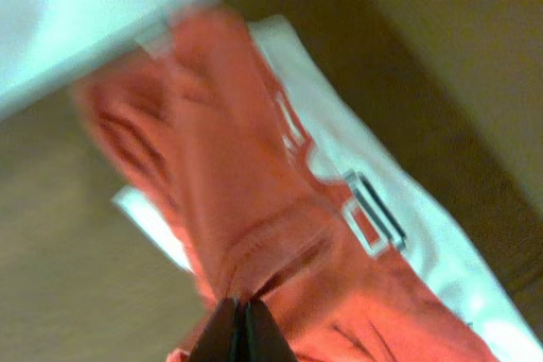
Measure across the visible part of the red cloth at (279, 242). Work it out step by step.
True size ≈ 16.7 cm
Endpoints: (205, 300), (349, 190)
Apparent size = √((349 - 205)² + (300 - 190)²) = 181 px
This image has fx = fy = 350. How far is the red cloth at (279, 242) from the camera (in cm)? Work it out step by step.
Distance = focal length · true size / apparent size = 350 · 16.7 / 181 = 32.3 cm
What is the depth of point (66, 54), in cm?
34.4
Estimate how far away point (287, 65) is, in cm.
34.1
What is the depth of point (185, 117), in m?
0.325
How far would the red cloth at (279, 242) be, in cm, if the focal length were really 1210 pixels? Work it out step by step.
Distance = focal length · true size / apparent size = 1210 · 16.7 / 181 = 111.6 cm
